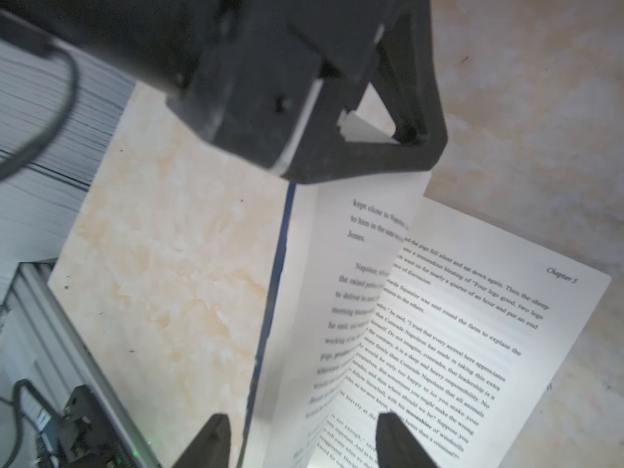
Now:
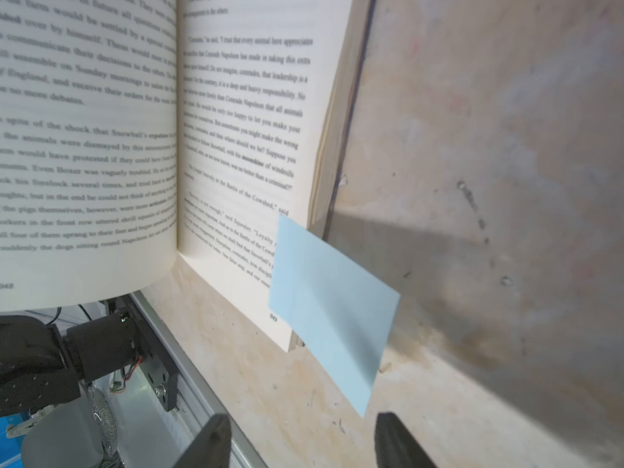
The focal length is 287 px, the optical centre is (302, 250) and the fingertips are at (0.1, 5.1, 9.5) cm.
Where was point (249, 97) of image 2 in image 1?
[429, 375]
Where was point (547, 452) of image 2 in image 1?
out of view
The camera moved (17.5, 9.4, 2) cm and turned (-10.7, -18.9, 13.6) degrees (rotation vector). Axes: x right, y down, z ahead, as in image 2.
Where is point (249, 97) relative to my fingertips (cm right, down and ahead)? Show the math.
Match in image 1: (429, 375)
Lens distortion: small
Corrected for the turn = (429, 375) rotated by (10.7, 18.9, -13.6) degrees = (581, 287)
Disparity in x = 581 − 249 = 332 px
Pixels from centre = 581 − 302 = 279 px
Depth = (focal length × move right − pixels from centre × move ahead) ÷ disparity = (287 × 17.5 − 279 × 2) ÷ 332 = (5022.5 − 558) ÷ 332 = 4464.5 ÷ 332 = 13.4 cm
Right of the camera ≈ -2.5 cm
Down from the camera ≈ -6.6 cm
Offset = (right, down, depth) − fingertips = (-2.5, -6.6, 13.4) − (0.1, 5.1, 9.5) = (-2.6, -11.7, 3.9) cm
Would closing now pinch that exact spot? no
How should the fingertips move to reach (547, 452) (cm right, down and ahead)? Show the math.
Match in image 1: out of view, so can't triangulate
Estimated depth ≈ 9.2 cm
Right of the camera ≈ 7.9 cm
Down from the camera ≈ 6.0 cm
Offset = (right, down, depth) − fingertips = (7.9, 6.0, 9.2) − (0.1, 5.1, 9.5) = (7.8, 0.9, -0.3) cm
Would closing now pinch that exact spot? no
